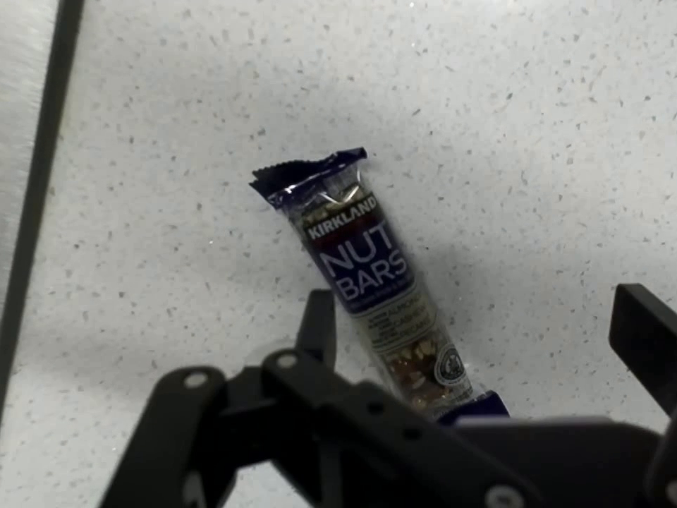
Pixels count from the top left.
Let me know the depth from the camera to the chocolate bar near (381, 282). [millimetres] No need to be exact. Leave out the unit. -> 219
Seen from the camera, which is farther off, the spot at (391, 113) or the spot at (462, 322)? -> spot at (462, 322)
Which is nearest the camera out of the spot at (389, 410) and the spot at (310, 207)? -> spot at (389, 410)
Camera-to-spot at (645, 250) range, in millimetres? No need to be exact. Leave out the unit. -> 239
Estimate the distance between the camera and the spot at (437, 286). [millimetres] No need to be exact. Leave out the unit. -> 242
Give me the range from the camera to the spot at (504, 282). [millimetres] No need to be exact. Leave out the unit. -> 242
